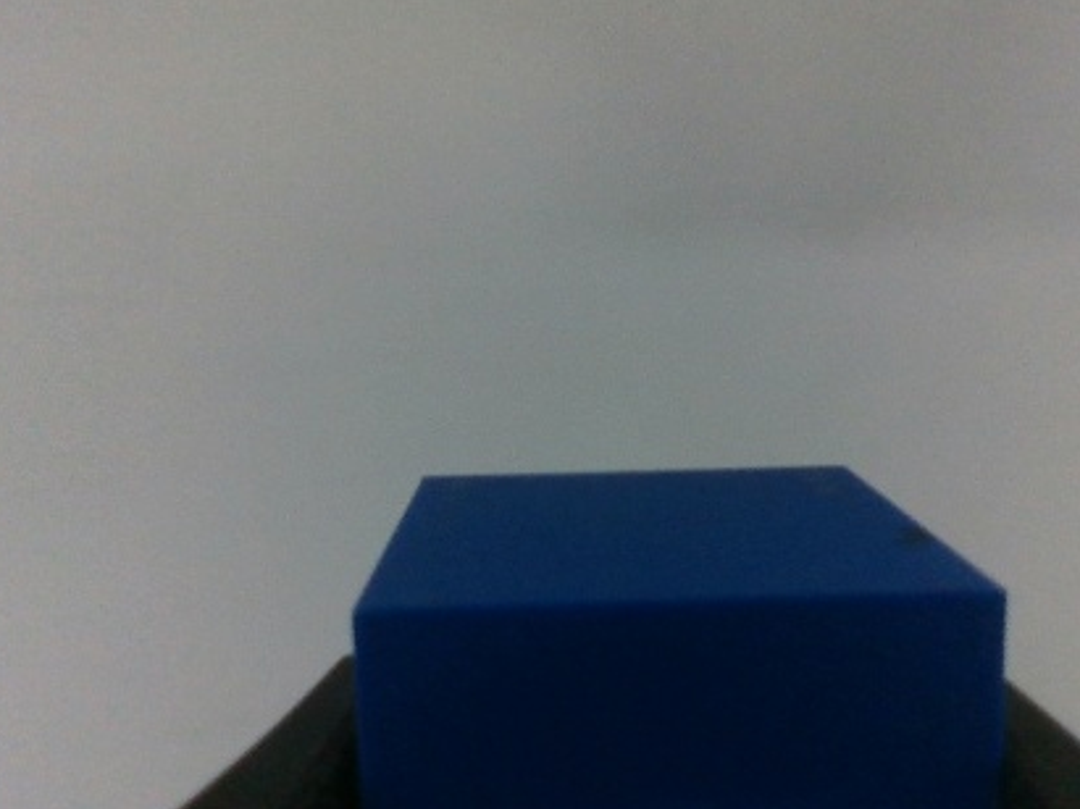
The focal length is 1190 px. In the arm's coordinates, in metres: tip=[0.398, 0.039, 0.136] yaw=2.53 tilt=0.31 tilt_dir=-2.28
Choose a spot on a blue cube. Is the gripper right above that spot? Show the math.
Blue cube: at (681, 655)
Spot straight below the gripper: (663, 760)
Offset right in the picture ≈ 0.000 m
Offset up in the picture ≈ 0.014 m
Picture right, in the arm's axes = (cos(yaw), sin(yaw)) = (cos(2.53), sin(2.53)) = (-0.819, 0.574)
Picture up, in the arm's axes = (-sin(yaw), cos(yaw)) = (-0.574, -0.819)
Move = offset right × picture right + offset up × picture up = 0.000 × (-0.819, 0.574) + 0.014 × (-0.574, -0.819) = (-0.008, -0.011) m
Goal = tip + move = (0.398, 0.039) + (-0.008, -0.011) = (0.390, 0.028) m
Length of the move = √((-0.008)² + (-0.011)²) = 0.014 m
Lined up (within 0.02 m)? 0.014 < 0.02, so yes
